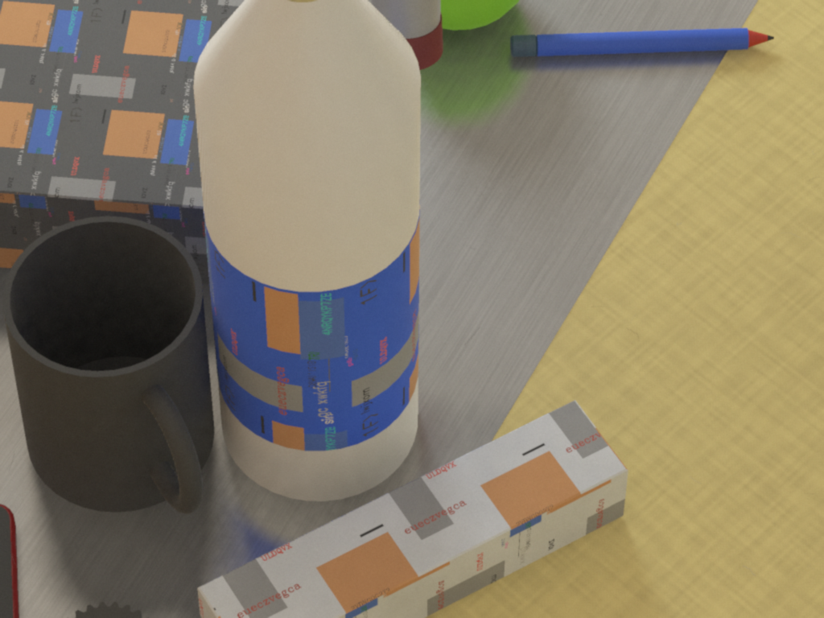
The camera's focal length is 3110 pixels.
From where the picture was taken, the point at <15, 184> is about 1.39 m away.
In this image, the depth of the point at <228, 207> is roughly 1.22 m.
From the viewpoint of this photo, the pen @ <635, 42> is 1.51 m away.
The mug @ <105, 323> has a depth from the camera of 1.38 m.
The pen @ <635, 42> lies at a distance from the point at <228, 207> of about 0.36 m.
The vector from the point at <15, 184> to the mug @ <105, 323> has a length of 0.08 m.
